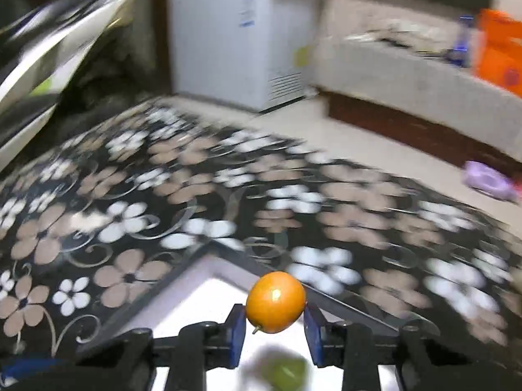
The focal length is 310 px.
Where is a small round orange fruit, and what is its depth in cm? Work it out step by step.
Location: (275, 301)
Edge pixels: (262, 276), (287, 327)
Span in pixels = √((287 - 262)² + (327 - 276)²) = 57 px
Physical span ≈ 2.7 cm
Distance from the camera = focal length × physical span / span in pixels = 310 × 2.7 / 57 = 14.7 cm
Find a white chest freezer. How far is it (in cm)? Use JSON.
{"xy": [241, 39], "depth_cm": 150.1}
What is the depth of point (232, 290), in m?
0.257
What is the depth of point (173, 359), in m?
0.073
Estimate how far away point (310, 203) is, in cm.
35.6
